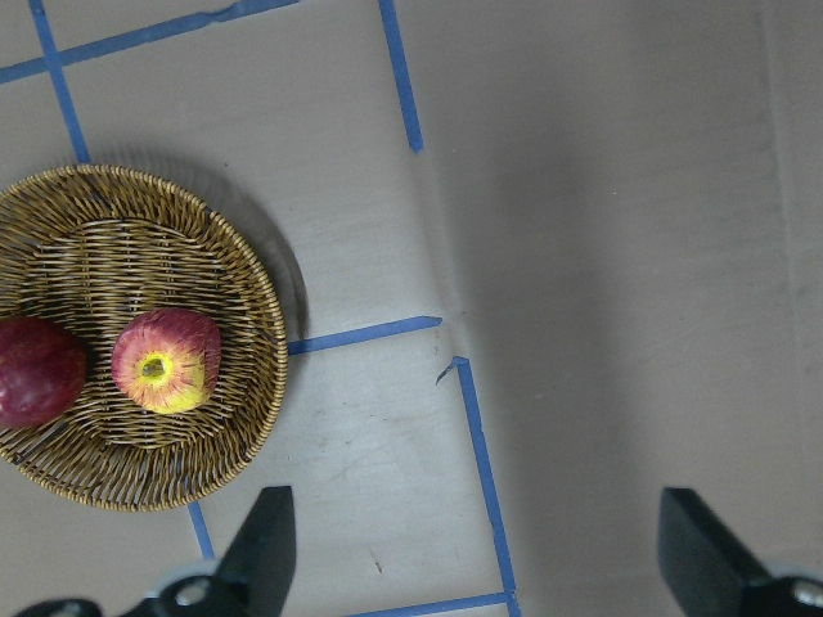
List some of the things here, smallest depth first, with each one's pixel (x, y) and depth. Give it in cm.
red apple: [165, 360]; 39.2 cm
red apple: [43, 365]; 40.6 cm
brown wicker basket: [86, 250]; 44.1 cm

